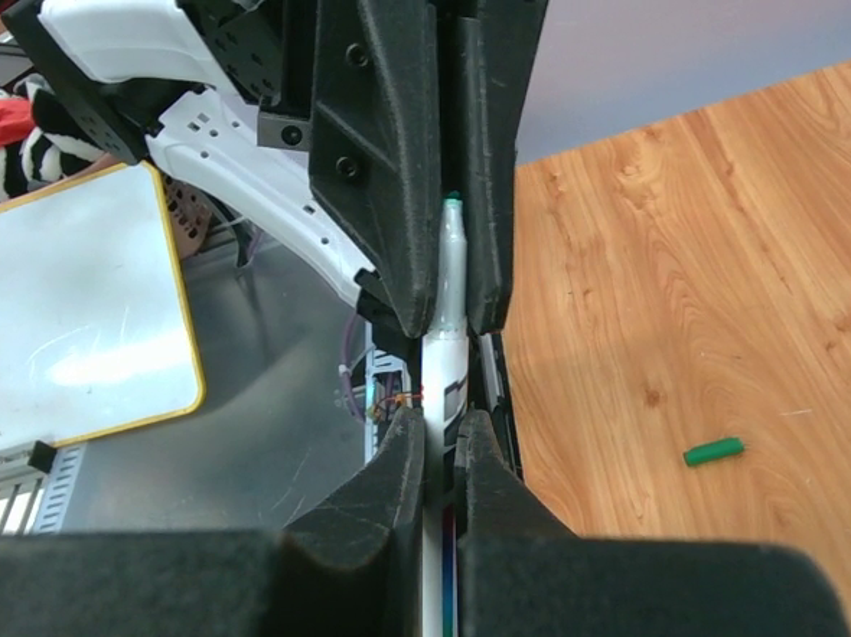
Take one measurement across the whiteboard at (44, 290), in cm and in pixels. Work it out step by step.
Physical size ≈ 27.2 cm
Opposite edges: (25, 198), (77, 440)
Apparent size = √((77 − 25)² + (440 − 198)²) = 248 px
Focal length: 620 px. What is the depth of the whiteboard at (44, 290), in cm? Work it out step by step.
Distance from the camera = focal length × physical size ÷ apparent size = 620 × 27.2 ÷ 248 = 68.0 cm
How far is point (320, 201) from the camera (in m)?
0.169
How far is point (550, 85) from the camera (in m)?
0.698
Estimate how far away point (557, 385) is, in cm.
53.7
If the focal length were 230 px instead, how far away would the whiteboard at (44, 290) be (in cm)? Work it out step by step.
Distance from the camera = focal length × physical size ÷ apparent size = 230 × 27.2 ÷ 248 = 25.2 cm
